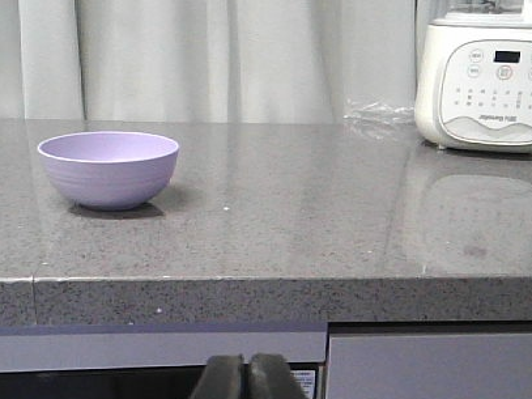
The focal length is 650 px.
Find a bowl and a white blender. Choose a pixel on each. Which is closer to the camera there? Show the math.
Bowl: at (113, 170), depth ≈ 57.1 cm
White blender: at (505, 35), depth ≈ 81.4 cm
Compare the depths: 57.1 < 81.4
Closer: bowl
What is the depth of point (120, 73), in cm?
105.8
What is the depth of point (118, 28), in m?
1.038
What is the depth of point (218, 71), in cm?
106.6
